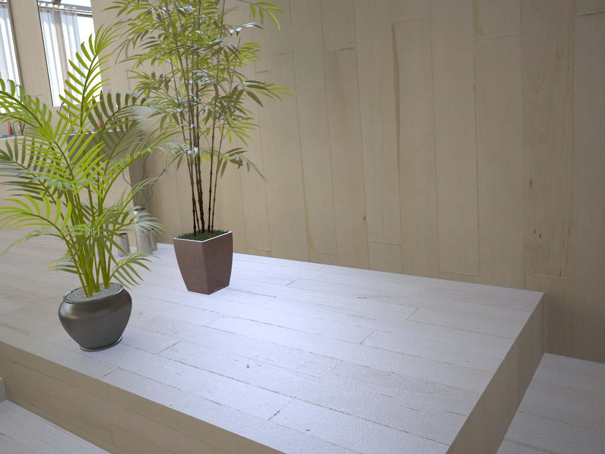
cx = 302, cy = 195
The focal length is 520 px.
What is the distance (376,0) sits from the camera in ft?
7.75

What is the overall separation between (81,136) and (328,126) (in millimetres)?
1249

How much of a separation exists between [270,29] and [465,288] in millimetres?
1609

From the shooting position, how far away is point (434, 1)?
2.22 meters

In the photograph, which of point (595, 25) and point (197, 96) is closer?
point (595, 25)

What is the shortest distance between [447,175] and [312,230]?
805 millimetres

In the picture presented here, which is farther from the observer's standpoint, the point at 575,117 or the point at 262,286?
the point at 262,286

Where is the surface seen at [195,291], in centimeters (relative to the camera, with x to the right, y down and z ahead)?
(-51, 46, 249)

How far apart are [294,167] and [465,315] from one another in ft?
3.95

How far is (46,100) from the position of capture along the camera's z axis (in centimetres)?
403

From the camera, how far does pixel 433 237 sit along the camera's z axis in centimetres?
241

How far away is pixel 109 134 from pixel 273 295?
3.24ft

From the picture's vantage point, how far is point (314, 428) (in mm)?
1361

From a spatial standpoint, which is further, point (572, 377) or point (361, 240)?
point (361, 240)

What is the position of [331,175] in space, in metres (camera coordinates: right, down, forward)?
(0.15, -0.10, 2.67)

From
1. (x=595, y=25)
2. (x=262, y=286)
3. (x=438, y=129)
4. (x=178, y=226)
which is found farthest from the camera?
(x=178, y=226)

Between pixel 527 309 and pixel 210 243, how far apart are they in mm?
1362

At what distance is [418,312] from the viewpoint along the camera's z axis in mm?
2057

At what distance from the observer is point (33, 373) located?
1.97 metres

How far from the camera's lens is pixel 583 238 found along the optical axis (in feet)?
6.72

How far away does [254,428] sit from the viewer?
1383mm

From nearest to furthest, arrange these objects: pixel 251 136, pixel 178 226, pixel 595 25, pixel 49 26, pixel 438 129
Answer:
pixel 595 25
pixel 438 129
pixel 251 136
pixel 178 226
pixel 49 26

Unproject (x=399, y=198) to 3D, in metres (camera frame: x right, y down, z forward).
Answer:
(0.46, 0.02, 2.47)
